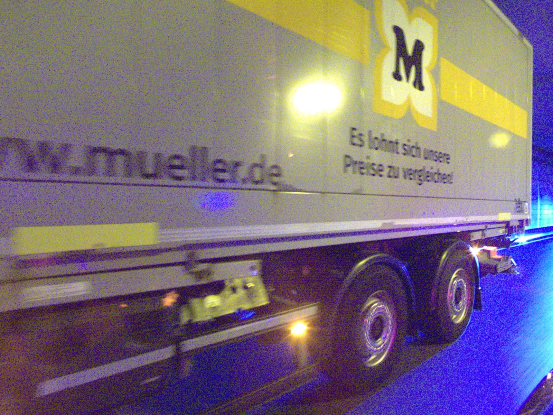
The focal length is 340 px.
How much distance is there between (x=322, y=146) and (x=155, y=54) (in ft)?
3.66

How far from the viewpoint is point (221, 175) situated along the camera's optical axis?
1.66 m

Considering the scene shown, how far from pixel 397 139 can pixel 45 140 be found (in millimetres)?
2268

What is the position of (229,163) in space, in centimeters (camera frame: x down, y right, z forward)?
(-22, -24, 174)

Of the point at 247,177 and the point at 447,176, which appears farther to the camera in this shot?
the point at 447,176

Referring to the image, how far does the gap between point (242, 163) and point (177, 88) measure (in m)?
0.48

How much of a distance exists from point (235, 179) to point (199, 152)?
0.69 ft

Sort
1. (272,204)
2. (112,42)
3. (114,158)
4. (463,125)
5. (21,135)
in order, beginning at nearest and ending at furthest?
(21,135)
(112,42)
(114,158)
(272,204)
(463,125)

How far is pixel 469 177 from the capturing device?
12.3 feet

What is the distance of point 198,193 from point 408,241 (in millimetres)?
2721

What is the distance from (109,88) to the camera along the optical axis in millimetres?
1330

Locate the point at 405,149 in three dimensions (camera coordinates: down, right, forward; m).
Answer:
(-0.48, 1.10, 2.89)

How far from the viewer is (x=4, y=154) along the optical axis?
115cm

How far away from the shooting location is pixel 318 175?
2.06 meters

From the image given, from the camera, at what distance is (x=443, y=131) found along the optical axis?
333 centimetres

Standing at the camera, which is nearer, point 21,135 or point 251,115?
point 21,135

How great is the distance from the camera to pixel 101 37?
1.25m

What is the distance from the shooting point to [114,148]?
136 cm

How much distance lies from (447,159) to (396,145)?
2.71ft

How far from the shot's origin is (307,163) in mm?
2034

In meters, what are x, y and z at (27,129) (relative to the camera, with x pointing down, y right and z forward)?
(-0.25, -0.84, 1.17)

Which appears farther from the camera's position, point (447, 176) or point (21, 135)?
point (447, 176)

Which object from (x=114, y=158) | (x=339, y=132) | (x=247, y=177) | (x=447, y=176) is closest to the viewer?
(x=114, y=158)
